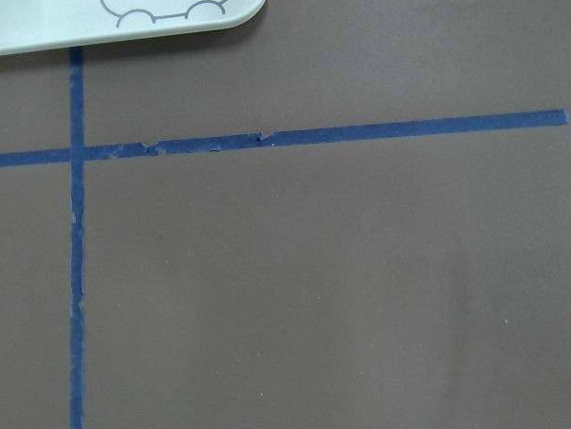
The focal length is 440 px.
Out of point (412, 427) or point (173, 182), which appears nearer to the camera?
point (412, 427)

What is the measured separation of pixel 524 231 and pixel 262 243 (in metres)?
0.165

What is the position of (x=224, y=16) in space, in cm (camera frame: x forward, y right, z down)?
(30.3, -4.2, -13.6)

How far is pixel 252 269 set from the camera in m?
0.289

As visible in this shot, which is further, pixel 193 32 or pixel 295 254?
pixel 193 32

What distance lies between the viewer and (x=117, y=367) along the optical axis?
0.293 metres

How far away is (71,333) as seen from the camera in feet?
0.978

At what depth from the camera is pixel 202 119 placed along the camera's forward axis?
0.302 meters

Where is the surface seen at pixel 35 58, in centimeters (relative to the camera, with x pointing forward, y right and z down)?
(31.9, -18.1, -11.3)

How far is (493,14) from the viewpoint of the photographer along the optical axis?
0.943 feet

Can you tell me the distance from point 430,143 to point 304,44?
10.8 centimetres

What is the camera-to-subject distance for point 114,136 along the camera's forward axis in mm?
307

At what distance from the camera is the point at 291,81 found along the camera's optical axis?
29.8 centimetres

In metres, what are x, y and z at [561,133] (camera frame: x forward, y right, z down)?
(0.276, 0.174, -0.051)

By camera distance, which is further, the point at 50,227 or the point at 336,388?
the point at 50,227

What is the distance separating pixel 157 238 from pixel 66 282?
0.071m

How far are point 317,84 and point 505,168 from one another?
0.133m

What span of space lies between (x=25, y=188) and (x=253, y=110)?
171 mm

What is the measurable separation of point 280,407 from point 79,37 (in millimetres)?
287

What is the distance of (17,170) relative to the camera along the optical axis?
313mm

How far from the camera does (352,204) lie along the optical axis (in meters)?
0.286
